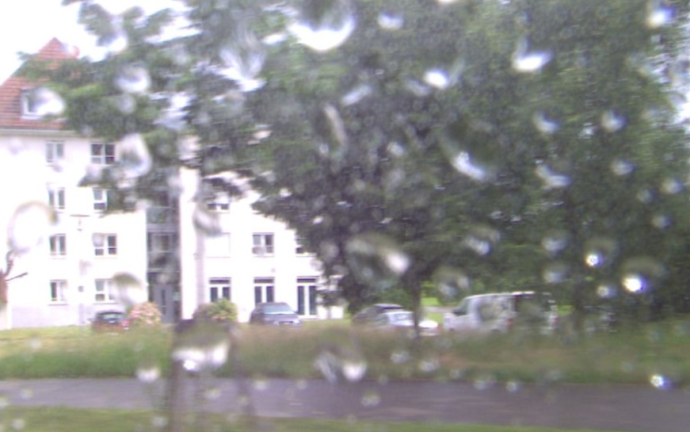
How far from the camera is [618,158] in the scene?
18.3m

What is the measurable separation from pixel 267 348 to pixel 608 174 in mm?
10297

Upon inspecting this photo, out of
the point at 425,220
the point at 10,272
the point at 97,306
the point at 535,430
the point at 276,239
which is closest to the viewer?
the point at 535,430

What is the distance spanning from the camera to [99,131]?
23.0 ft

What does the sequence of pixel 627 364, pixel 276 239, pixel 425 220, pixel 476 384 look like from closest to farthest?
pixel 476 384 < pixel 627 364 < pixel 425 220 < pixel 276 239

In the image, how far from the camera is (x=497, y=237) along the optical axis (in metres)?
15.5

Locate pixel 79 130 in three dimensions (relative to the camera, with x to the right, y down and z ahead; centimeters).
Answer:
(-239, -74, 691)

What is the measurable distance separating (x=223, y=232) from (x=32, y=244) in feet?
38.8

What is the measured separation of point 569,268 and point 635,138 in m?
4.01

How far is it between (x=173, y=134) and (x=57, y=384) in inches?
324

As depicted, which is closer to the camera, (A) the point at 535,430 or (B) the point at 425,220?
(A) the point at 535,430

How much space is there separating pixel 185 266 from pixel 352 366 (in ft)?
118

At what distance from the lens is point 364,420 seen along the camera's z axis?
30.4 feet

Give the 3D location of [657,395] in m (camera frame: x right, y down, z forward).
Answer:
(4.37, 2.45, 11.27)

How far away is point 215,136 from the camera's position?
705 centimetres

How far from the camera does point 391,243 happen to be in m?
14.6

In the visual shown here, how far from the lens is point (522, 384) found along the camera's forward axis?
12567 mm

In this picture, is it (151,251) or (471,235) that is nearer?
(471,235)

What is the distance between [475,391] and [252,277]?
128 ft

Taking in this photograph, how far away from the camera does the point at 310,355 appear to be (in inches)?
611

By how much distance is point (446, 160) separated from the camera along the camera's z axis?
1624 cm

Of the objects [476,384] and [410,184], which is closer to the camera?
[476,384]

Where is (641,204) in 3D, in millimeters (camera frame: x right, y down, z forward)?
(6351, -194, 17753)
